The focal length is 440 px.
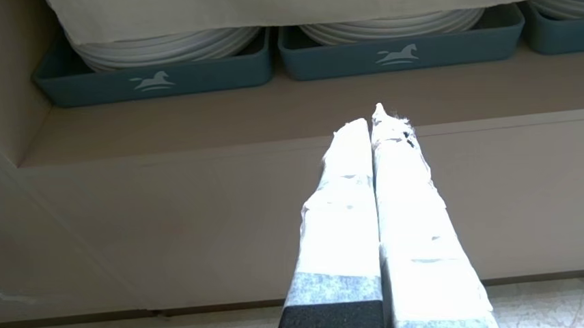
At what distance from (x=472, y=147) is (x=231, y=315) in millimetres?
503

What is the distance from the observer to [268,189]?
1.587ft

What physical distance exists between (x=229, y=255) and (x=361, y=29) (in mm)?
336

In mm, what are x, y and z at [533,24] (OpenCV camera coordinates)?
(248, -144, 426)

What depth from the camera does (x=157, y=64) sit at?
1.562 ft

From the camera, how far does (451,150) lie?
0.43 metres

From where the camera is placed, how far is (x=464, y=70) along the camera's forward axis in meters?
0.44

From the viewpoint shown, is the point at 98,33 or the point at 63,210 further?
the point at 63,210

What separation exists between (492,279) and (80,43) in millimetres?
636

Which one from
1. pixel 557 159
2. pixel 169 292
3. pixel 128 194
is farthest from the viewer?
pixel 169 292

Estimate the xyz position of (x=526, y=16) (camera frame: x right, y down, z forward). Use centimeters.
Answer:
(24.3, -15.3, 42.9)

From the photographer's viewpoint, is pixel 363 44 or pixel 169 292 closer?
pixel 363 44

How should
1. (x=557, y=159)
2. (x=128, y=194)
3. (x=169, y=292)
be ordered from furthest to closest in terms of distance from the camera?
1. (x=169, y=292)
2. (x=128, y=194)
3. (x=557, y=159)

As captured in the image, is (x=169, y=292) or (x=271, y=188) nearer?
(x=271, y=188)

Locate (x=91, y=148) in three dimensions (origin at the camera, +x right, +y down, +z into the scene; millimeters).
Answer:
(-202, -16, 469)

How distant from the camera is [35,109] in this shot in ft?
1.65

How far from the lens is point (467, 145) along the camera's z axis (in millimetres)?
424

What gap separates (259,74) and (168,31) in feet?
0.32

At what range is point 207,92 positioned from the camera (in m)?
0.49

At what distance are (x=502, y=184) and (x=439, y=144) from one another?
0.11 metres

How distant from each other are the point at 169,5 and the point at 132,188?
0.633 ft

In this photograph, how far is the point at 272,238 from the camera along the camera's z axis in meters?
0.56

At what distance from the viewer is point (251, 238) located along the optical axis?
562mm
